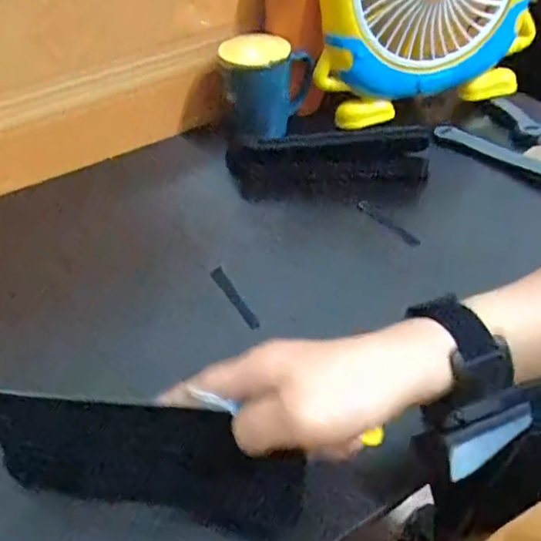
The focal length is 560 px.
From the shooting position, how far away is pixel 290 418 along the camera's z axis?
283 mm

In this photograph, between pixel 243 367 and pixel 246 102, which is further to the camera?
pixel 246 102

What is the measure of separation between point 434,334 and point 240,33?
1.498ft

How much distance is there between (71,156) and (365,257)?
37.8cm

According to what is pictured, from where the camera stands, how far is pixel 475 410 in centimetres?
32.4

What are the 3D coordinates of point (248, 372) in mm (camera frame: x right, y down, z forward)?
(-12, 56, 307)

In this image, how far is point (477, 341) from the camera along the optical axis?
30.5 centimetres

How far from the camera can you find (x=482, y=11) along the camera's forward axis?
624mm

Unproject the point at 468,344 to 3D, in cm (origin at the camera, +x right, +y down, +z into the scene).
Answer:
(10.7, 4.0, 30.4)

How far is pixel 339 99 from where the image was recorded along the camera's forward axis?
649mm

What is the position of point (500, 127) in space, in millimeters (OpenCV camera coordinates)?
(267, -166, 649)

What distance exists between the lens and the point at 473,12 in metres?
0.61

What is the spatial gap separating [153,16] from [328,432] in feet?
1.58

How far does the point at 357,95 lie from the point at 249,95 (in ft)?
0.43

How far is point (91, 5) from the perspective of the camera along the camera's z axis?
0.54 m

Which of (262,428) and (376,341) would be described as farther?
(376,341)

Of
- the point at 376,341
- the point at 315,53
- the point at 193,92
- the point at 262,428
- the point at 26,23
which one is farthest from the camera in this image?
the point at 193,92

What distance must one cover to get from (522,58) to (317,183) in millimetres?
318

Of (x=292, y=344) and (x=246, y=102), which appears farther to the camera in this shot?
(x=246, y=102)

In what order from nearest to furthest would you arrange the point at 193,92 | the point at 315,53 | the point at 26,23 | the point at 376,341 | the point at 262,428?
the point at 262,428 → the point at 376,341 → the point at 26,23 → the point at 315,53 → the point at 193,92

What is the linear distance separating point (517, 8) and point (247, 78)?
1.075 ft

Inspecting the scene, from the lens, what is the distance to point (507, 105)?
2.187 ft

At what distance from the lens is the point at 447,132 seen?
63.5 centimetres
